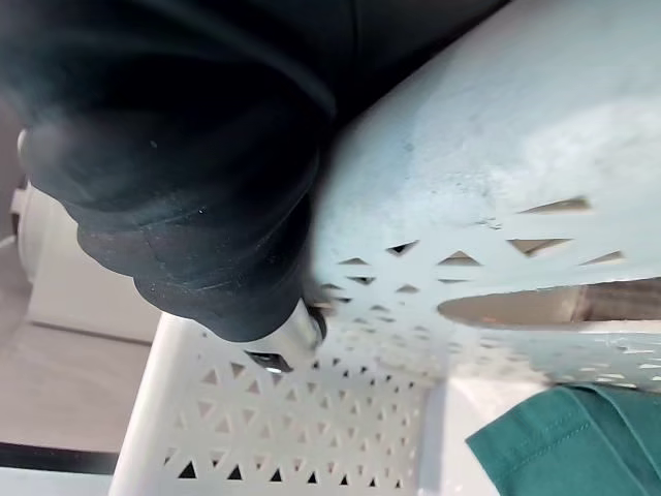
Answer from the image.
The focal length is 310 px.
- Tell me how far into the scene the spot at [335, 297] sits, measured from the camera. In inches, please. Leave out the unit.
= 3.9
- I'd like the distance from the camera to the spot at [626, 45]. In inches, please. Leave out the unit.
= 1.3
- Camera-to-spot at [180, 421] range? In inches, please. Leave out the unit.
= 4.4
- Can you tell how far the spot at [230, 280] is from the camera? In inches, please. Leave out the unit.
= 2.5
- Camera-wise, the spot at [253, 288] or the laundry basket seen at [495, 155], which is closer?
= laundry basket seen at [495, 155]
- is the spot at [168, 255] further away than 5.1 inches from cam
Write 1 for yes and 0 for no.
= 0
- What's the distance from my viewpoint to the spot at [505, 241]? In inches, please. Leave out the unit.
= 2.3
